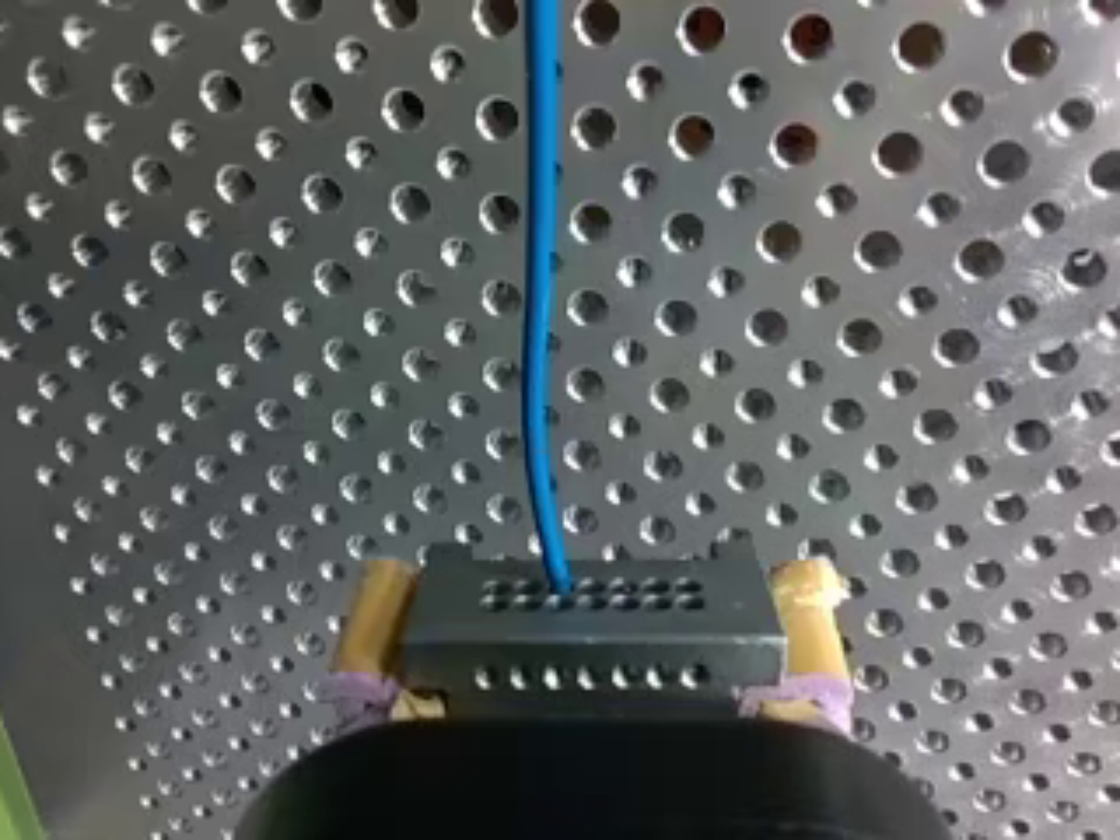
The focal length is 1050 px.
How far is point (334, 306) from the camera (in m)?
0.248
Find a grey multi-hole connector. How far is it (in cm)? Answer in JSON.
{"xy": [645, 645], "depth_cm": 11.3}
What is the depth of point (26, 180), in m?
0.243
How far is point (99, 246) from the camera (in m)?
0.253
